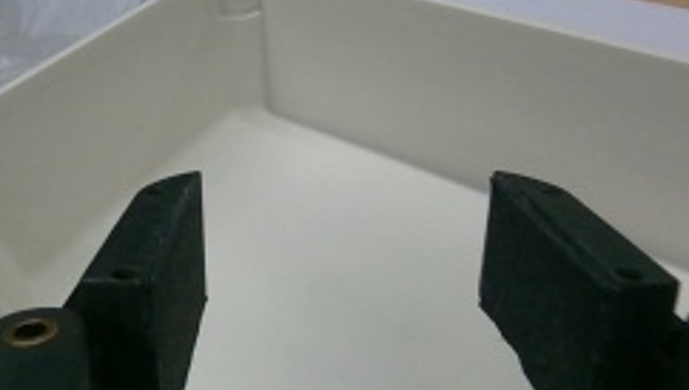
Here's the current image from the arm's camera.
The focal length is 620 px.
The spot at 18,58 appears at a camera distance of 237 mm.
The estimated depth of the spot at 408,21 from the camera is 260 mm.
Taking depth into account, the spot at 81,64 and the spot at 408,21 are 135 mm apart.
The distance of the spot at 439,21 from the spot at 18,58 is about 171 mm.
The segment joining the spot at 593,109 and the spot at 81,251 has a length of 215 mm.
The distance between the lens and the spot at 593,109 is 238 mm.
